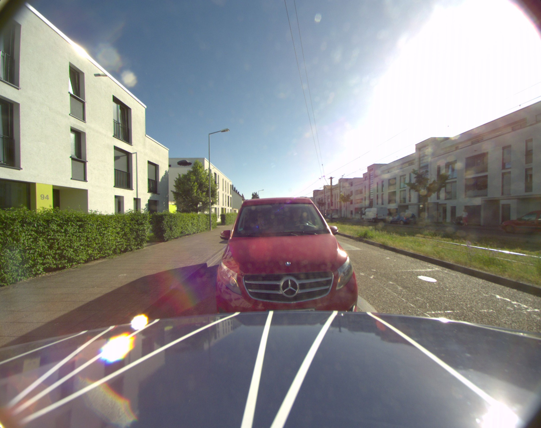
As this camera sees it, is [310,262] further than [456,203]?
No

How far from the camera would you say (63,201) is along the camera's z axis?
30.1 feet

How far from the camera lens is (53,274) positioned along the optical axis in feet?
15.7

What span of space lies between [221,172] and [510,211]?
1501 inches

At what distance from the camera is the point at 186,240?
1116cm

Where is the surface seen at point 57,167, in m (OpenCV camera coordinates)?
(-8.93, -2.03, 7.93)

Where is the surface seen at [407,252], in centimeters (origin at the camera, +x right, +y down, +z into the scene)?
(477, 127, 666)

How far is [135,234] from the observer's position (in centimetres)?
726

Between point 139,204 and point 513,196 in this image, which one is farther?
point 513,196

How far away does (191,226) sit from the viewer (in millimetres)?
13017

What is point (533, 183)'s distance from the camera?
1824cm

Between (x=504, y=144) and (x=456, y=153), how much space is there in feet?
17.2

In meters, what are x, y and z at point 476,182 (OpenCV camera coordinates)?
(24.72, -4.05, 22.88)

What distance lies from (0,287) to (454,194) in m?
38.0

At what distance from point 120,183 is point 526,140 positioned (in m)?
35.5

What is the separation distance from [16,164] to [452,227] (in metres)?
31.5

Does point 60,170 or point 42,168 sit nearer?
point 42,168

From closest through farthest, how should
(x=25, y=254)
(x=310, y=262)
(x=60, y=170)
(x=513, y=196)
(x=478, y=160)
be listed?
(x=310, y=262) → (x=25, y=254) → (x=60, y=170) → (x=513, y=196) → (x=478, y=160)

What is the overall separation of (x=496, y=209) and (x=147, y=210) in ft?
108

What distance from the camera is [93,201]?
9565mm

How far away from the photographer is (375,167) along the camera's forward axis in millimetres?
44942

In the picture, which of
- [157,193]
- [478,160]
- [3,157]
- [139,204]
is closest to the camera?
[3,157]

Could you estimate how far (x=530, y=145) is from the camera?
60.8 feet
